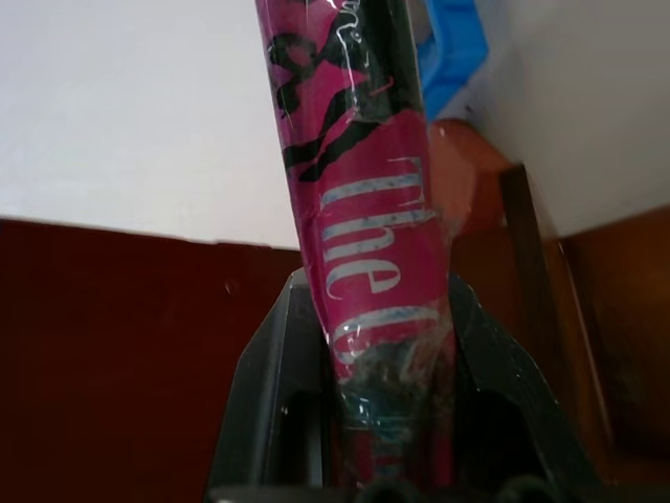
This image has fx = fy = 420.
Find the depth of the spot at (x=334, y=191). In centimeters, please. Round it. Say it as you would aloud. six centimetres
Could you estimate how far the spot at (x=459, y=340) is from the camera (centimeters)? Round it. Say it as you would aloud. seven centimetres
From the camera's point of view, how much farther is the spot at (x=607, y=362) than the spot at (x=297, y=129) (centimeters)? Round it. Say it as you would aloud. thirty centimetres
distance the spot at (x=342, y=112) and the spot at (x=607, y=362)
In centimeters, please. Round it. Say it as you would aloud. forty centimetres
